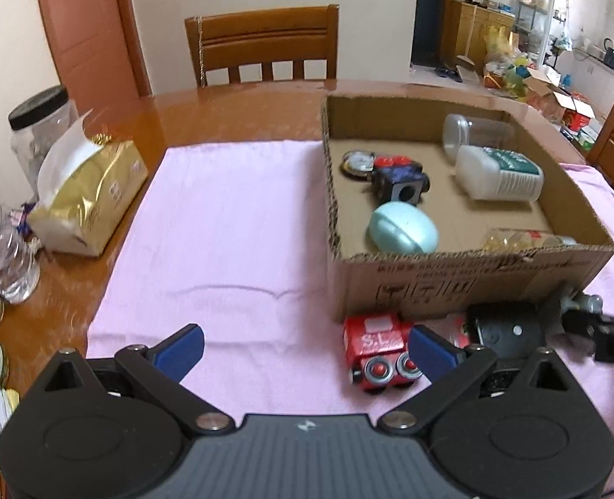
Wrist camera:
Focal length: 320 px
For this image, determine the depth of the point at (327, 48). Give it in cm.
68.4 centimetres

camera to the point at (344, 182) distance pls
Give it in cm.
30.8 centimetres

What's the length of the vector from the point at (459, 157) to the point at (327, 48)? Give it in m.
0.572 metres

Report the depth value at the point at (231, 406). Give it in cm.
18.7 centimetres

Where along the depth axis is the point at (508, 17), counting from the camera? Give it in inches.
92.0 inches

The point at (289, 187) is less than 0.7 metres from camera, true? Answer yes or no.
yes

